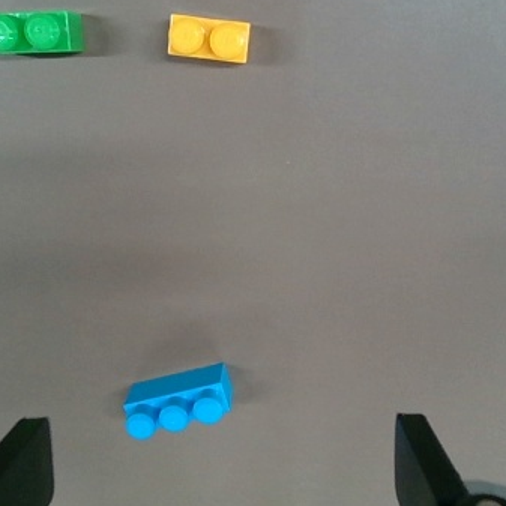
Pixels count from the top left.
> As seen in the picture, which way should the gripper move horizontally to close the gap between itself and the green two-stud brick near x=42, y=30?
left
> Direction check: does moving the block near x=170, y=401 to the green two-stud brick near x=42, y=30 mean going left or right in the image?
left
> is the green two-stud brick near x=42, y=30 down or up from the block near x=170, y=401 in the photo? one word answer
up
